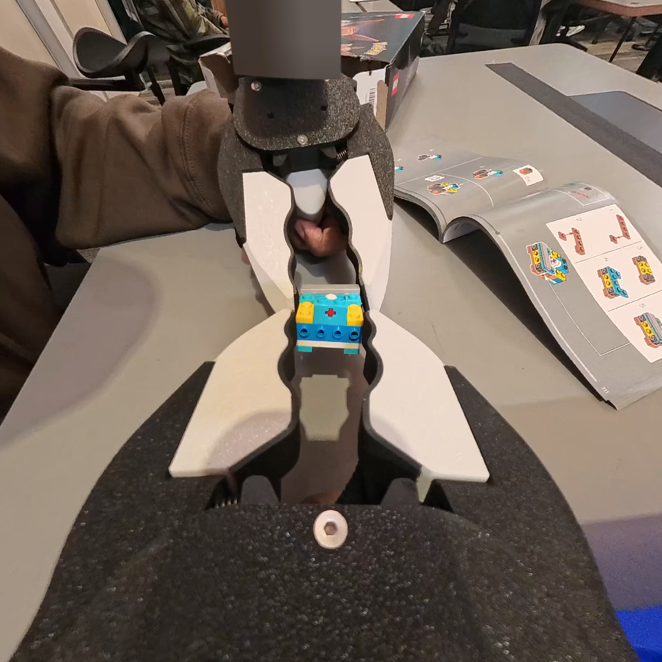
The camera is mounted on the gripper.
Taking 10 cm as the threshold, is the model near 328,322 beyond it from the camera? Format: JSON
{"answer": true}
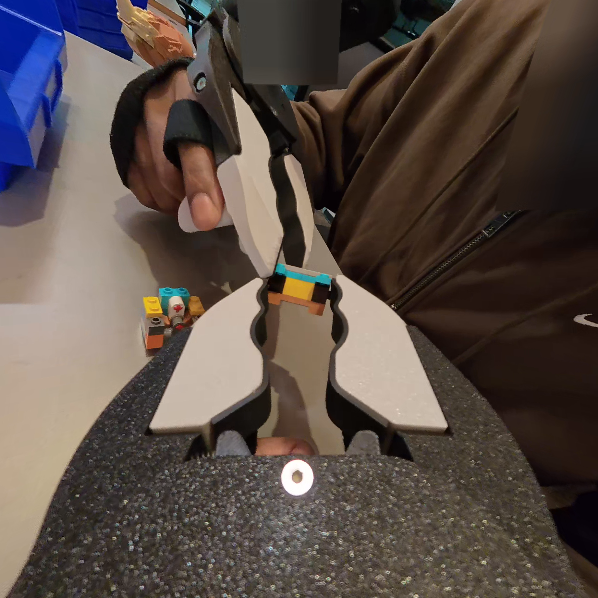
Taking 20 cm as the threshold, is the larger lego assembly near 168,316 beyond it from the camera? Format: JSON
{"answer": false}
